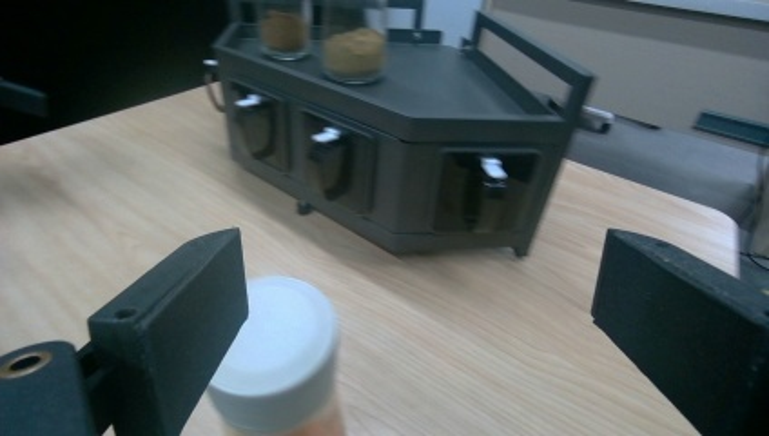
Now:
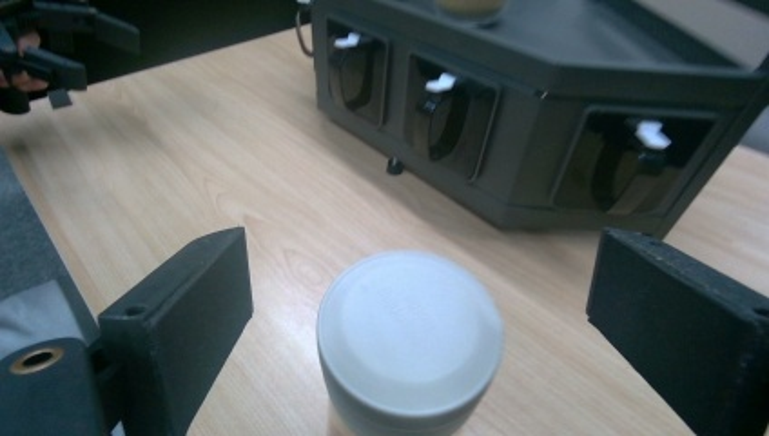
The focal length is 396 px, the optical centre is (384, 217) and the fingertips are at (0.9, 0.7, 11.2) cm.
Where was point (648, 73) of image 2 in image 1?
[480, 121]
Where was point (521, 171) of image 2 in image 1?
[402, 203]
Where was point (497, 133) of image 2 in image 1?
[378, 173]
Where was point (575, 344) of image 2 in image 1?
[459, 347]
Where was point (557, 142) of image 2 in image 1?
[425, 178]
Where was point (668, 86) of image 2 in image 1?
[497, 130]
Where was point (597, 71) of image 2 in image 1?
[442, 121]
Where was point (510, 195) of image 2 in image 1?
[395, 224]
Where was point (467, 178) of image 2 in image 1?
[359, 213]
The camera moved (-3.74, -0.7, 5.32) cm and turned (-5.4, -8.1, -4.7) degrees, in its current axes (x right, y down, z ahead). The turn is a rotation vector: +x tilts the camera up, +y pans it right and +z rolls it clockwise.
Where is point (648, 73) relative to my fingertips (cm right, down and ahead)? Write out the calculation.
Match in image 1: (480, 121)
Lens distortion: small
Without the rotation = (480, 121) rotated by (5.4, 8.1, 4.7) degrees = (555, 86)
Disparity in x = 555 − 648 = -93 px
Pixels from centre = 555 − 384 = 171 px
Depth = (focal length × move right − pixels from centre × move ahead) ÷ disparity = (396 × (-3.74) − 171 × 5.32) ÷ (-93) = (-1481.04 − 909.72) ÷ (-93) = -2390.76 ÷ (-93) = 25.7 cm
Right of the camera ≈ 17.3 cm
Down from the camera ≈ -9.5 cm
From the fingertips = (right, down, depth) − fingertips = (17.3, -9.5, 25.7) − (0.9, 0.7, 11.2) = (16.4, -10.2, 14.5) cm
If I closed now, would that point be between the fingertips? no
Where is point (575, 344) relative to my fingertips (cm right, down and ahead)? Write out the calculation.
Match in image 1: (459, 347)
Lens distortion: small
Without the rotation = (459, 347) rotated by (5.4, 8.1, 4.7) degrees = (506, 319)
Disparity in x = 506 − 575 = -69 px
Pixels from centre = 506 − 384 = 122 px
Depth = (focal length × move right − pixels from centre × move ahead) ÷ disparity = (396 × (-3.74) − 122 × 5.32) ÷ (-69) = (-1481.04 − 649.04) ÷ (-69) = -2130.08 ÷ (-69) = 30.9 cm
Right of the camera ≈ 15.1 cm
Down from the camera ≈ 9.9 cm
From the fingertips = (right, down, depth) − fingertips = (15.1, 9.9, 30.9) − (0.9, 0.7, 11.2) = (14.2, 9.2, 19.7) cm
If I closed now, would that point be between the fingertips? no
